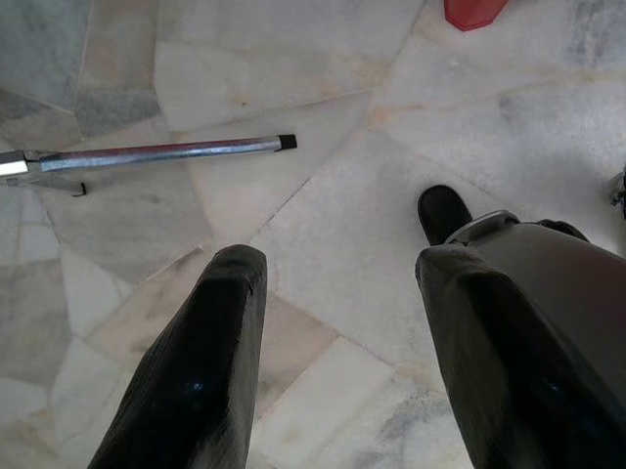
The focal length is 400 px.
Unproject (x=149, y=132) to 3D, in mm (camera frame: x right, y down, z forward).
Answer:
(-281, -173, 673)

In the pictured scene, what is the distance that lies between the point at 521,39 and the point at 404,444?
66.8 centimetres

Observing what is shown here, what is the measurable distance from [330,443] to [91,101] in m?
0.74

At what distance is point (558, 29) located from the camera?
55.6 centimetres

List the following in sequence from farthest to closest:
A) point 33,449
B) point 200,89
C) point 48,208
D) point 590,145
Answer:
point 33,449, point 48,208, point 200,89, point 590,145

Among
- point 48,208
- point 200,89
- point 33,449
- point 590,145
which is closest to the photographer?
point 590,145

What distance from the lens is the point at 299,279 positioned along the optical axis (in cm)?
66.5

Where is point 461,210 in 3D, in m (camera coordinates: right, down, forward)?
(0.211, -0.034, 0.570)

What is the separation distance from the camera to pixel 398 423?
26.58 inches

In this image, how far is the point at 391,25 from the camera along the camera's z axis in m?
0.59

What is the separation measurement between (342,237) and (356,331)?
159mm

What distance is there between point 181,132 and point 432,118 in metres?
0.41

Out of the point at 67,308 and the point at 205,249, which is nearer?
the point at 205,249

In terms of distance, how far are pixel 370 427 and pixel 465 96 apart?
0.56 meters

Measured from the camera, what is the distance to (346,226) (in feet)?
2.10

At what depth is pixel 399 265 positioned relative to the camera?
63.2 cm

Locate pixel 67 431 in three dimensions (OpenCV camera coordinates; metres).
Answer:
(-0.525, 0.422, 0.845)

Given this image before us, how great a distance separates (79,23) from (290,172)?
44.4 cm

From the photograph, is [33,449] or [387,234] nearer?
[387,234]

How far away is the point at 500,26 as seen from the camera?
1.861ft

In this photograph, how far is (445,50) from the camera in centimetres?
58.2

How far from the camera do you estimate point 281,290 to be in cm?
67.5

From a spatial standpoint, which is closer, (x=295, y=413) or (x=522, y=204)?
(x=522, y=204)
